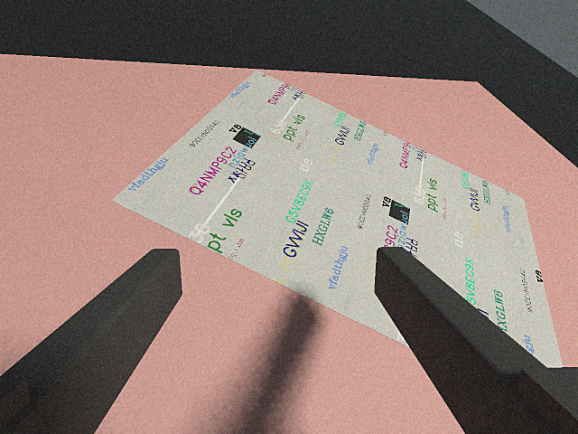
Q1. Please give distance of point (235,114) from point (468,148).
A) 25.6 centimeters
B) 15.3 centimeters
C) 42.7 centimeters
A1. A)

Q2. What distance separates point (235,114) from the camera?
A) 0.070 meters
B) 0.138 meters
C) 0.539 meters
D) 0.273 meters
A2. D)

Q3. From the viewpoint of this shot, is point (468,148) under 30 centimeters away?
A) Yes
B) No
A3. B)

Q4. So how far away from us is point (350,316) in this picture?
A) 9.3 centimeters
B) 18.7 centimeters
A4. B)

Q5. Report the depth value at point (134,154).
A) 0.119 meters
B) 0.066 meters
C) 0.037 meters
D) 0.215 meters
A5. D)

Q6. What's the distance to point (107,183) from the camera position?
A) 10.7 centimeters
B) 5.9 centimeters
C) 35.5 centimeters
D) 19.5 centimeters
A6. D)

